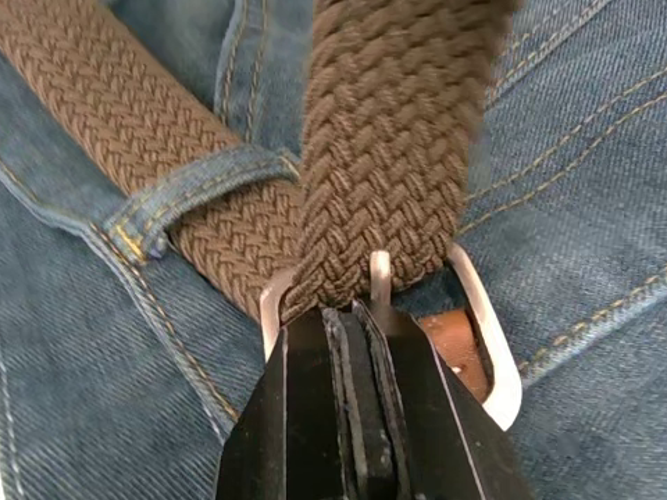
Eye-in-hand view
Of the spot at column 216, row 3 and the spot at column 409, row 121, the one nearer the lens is the spot at column 409, row 121.
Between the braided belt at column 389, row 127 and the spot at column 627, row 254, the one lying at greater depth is the spot at column 627, row 254.
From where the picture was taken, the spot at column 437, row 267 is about 10.2 cm away.
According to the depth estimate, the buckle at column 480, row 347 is 9.5 cm from the camera.
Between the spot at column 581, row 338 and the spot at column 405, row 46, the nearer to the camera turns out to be the spot at column 405, row 46.
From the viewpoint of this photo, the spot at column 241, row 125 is 15.7 cm away.
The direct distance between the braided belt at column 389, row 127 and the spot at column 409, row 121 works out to 0.3 cm.
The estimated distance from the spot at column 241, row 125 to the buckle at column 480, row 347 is 9.7 cm.
